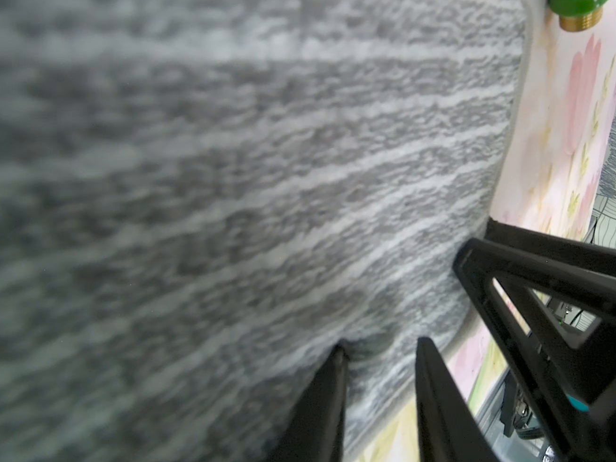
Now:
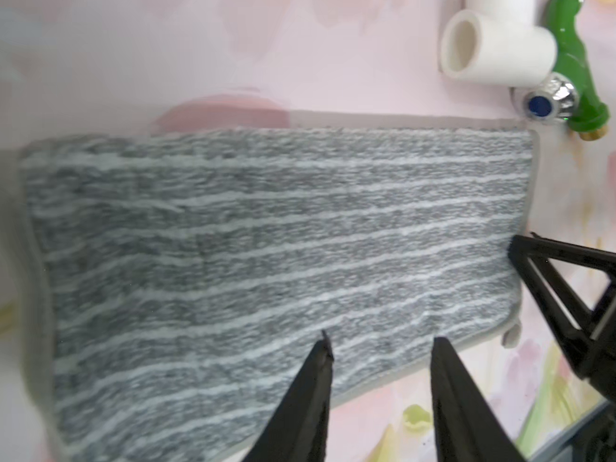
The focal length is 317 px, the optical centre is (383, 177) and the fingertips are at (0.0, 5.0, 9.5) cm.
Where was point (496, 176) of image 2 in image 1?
[472, 92]
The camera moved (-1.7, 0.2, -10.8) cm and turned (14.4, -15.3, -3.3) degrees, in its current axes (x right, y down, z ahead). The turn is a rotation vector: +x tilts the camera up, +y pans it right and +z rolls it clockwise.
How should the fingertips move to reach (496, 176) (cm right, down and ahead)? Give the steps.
In image 1: (472, 92)
Lens distortion: small
With the camera's turn undone = (472, 92) rotated by (-14.4, 15.3, 3.3) degrees = (571, 177)
Shift in x = 571 − 496 = 75 px
Pixels from centre = 571 − 383 = 188 px
Depth = (focal length × move right − pixels from centre × move ahead) / shift = (317 × (-1.7) − 188 × (-10.8)) / 75 = (-538.9 − (-2030.4)) / 75 = 1491.5 / 75 = 19.9 cm
Right of the camera = (x − centre x) × depth / focal length = (496 − 383) × 19.9 / 317 = 7.1 cm
Down from the camera = (y − centre y) × depth / focal length = (176 − 177) × 19.9 / 317 = -0.1 cm
From the fingertips = (right, down, depth) − fingertips = (7.1, -0.1, 19.9) − (0.0, 5.0, 9.5) = (7.1, -5.1, 10.4) cm
Between the fingers? no
